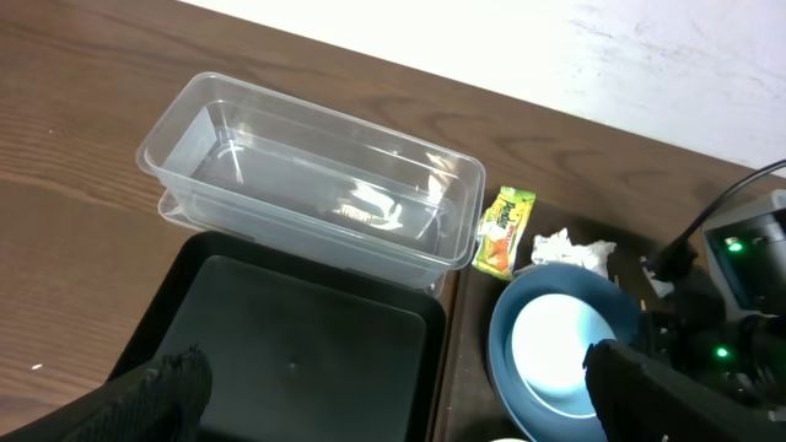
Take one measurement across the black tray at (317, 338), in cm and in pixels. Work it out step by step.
True size ≈ 27.6 cm
Edge pixels: (144, 316), (431, 403)
Size in the image = √((431 - 144)² + (403 - 316)²) = 300 px
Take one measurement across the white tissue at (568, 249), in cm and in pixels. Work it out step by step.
True size ≈ 9.0 cm
Edge pixels: (533, 243), (607, 257)
Size in the image = √((607 - 533)² + (257 - 243)²) = 75 px
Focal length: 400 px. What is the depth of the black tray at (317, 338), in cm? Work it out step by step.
Distance = focal length · true size / size in the image = 400 · 27.6 / 300 = 36.8 cm
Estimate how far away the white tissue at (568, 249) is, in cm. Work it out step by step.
Distance = focal length · true size / size in the image = 400 · 9.0 / 75 = 48.0 cm
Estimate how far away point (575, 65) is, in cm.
57.3
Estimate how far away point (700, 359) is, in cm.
30.4
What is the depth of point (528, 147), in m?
0.593
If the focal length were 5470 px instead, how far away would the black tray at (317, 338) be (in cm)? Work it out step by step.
Distance = focal length · true size / size in the image = 5470 · 27.6 / 300 = 503.2 cm
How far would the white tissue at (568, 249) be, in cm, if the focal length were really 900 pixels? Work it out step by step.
Distance = focal length · true size / size in the image = 900 · 9.0 / 75 = 108.0 cm
